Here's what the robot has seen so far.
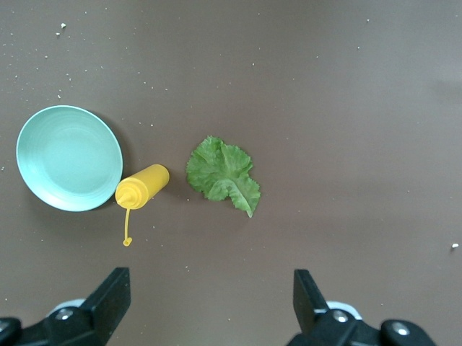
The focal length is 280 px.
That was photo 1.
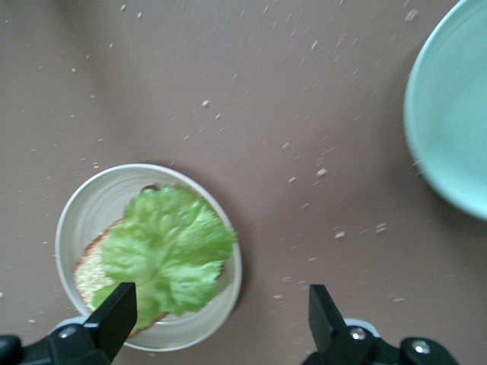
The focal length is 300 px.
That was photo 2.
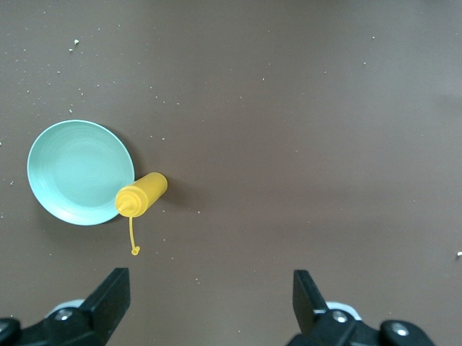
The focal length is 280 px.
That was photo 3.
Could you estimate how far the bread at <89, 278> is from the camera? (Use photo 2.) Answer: 0.31 m.
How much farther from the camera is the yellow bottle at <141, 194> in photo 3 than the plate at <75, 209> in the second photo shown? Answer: 0.10 m.
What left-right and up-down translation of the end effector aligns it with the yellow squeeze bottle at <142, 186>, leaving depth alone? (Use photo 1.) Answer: 0.12 m to the left and 0.01 m up.
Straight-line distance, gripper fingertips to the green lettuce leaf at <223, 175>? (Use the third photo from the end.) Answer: 0.37 m.
